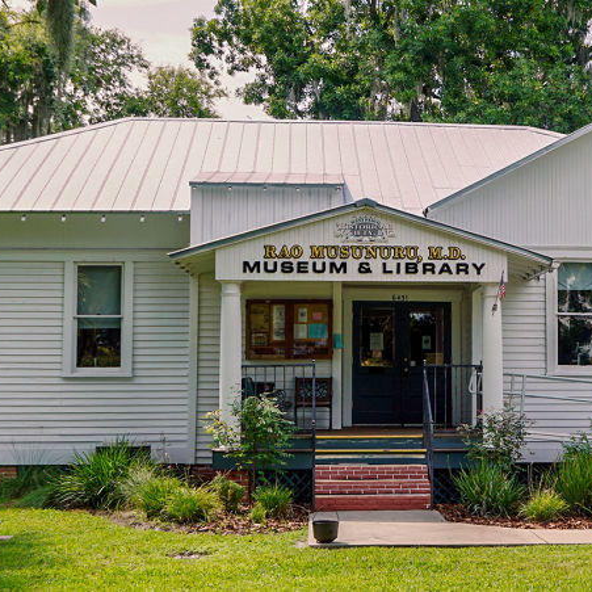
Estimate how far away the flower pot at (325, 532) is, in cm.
873.4
